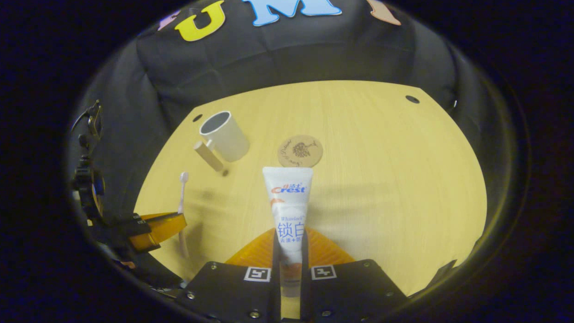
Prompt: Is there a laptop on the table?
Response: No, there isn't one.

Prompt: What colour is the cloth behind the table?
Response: Black

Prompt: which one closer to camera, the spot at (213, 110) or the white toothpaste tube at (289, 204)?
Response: The white toothpaste tube at (289, 204)

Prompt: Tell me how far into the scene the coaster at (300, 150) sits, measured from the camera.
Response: 306 millimetres

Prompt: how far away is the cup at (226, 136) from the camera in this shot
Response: 271 millimetres

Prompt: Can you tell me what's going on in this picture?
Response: A gripper holds a Crest toothpaste tube over a light wooden table with a mug, a round coaster and a toothbrush on it.

